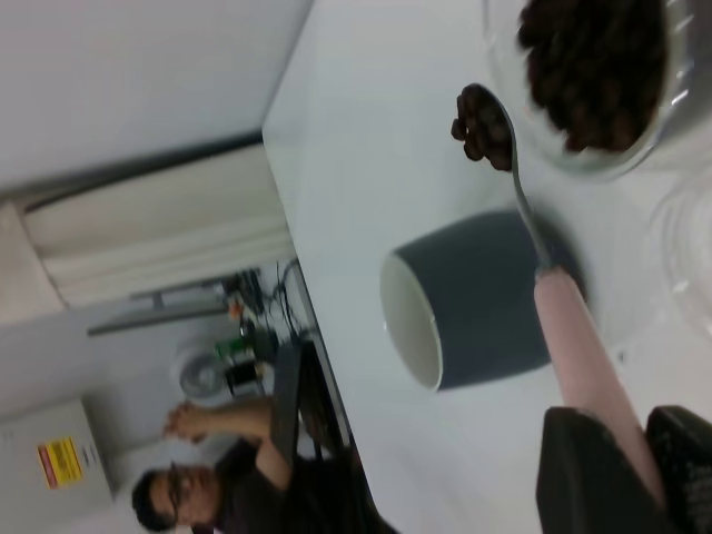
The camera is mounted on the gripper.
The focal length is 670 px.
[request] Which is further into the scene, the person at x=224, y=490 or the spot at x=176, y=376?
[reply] the spot at x=176, y=376
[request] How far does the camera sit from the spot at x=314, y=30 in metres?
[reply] 0.62 m
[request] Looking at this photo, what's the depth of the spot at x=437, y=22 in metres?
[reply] 0.41 m
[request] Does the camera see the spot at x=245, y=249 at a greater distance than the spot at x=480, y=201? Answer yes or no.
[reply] yes
